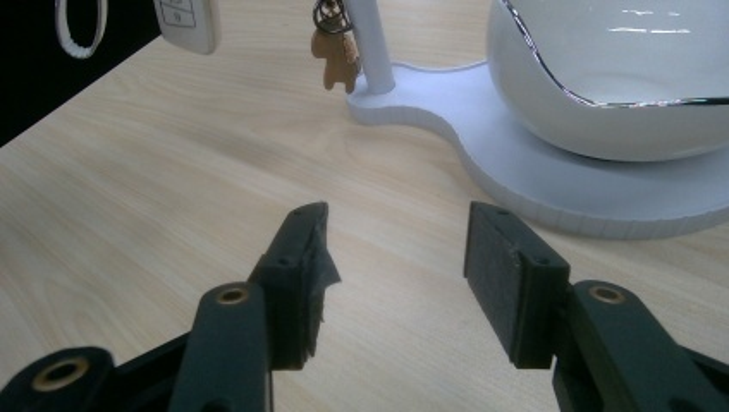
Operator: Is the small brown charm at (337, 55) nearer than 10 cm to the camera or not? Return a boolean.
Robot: False
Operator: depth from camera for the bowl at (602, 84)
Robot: About 21.5 cm.
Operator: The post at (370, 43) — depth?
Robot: About 24.9 cm.
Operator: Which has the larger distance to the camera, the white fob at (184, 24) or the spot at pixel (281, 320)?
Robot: The white fob at (184, 24).
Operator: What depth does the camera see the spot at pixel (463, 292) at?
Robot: About 18.6 cm.
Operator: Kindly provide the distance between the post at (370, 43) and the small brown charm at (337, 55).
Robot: About 2.3 cm.
